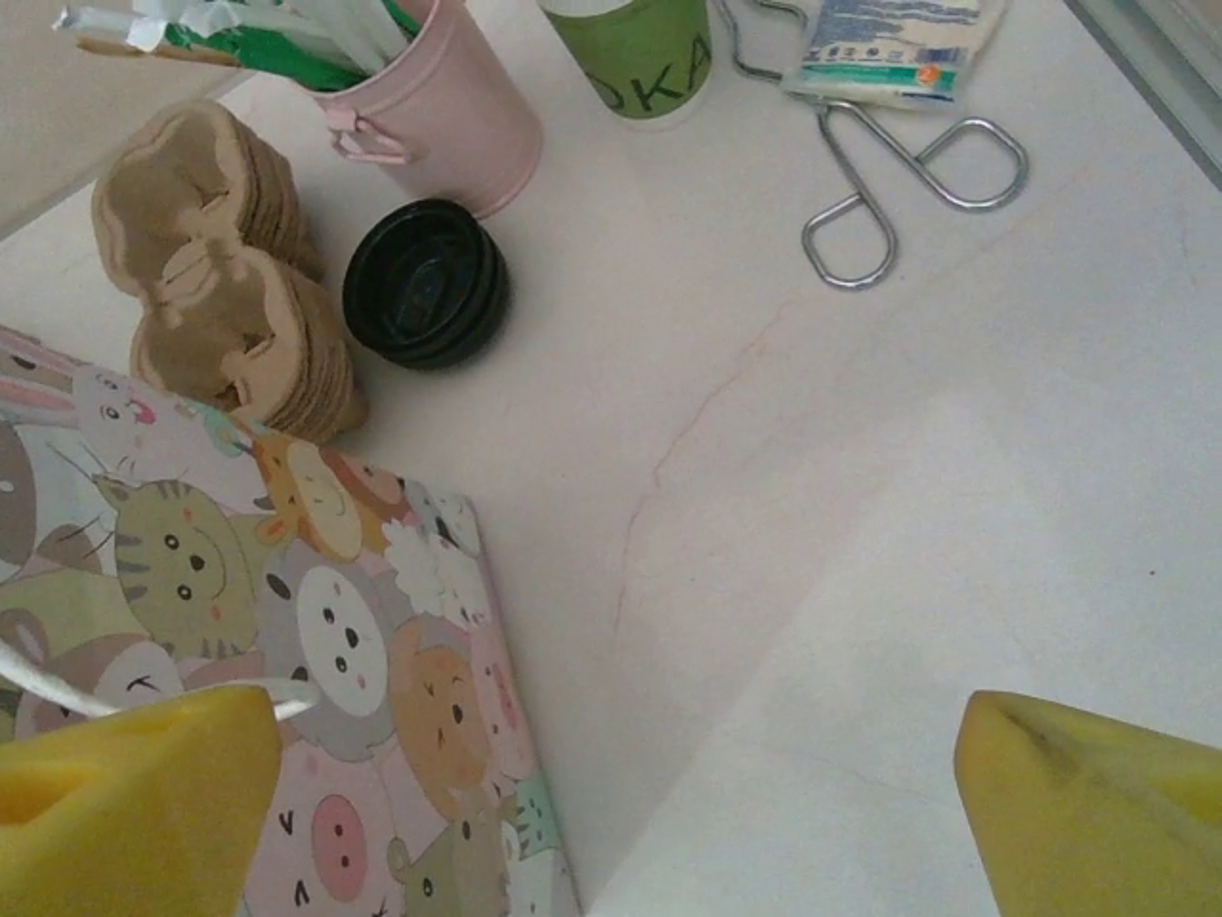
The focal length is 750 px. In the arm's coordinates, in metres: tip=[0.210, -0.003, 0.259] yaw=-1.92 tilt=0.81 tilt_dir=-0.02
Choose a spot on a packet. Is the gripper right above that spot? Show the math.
Packet: at (888, 42)
Going straight down, the gripper lands at: (801, 693)
Offset right in the picture ≈ 0.066 m
Offset up in the picture ≈ 0.309 m
Picture right, in the arm's axes = (cos(yaw), sin(yaw)) = (cos(-1.92), sin(-1.92)) = (-0.342, -0.940)
Picture up, in the arm's axes = (-sin(yaw), cos(yaw)) = (0.940, -0.342)
Move = offset right · picture right + offset up · picture up = 0.066 · (-0.342, -0.940) + 0.309 · (0.940, -0.342) = (0.268, -0.168) m
Goal = tip + move = (0.210, -0.003) + (0.268, -0.168) = (0.478, -0.171) m
Distance to move = √(0.268² + (-0.168)²) = 0.316 m
Lined up (within 0.02 m)? 0.316 ≥ 0.02, so no
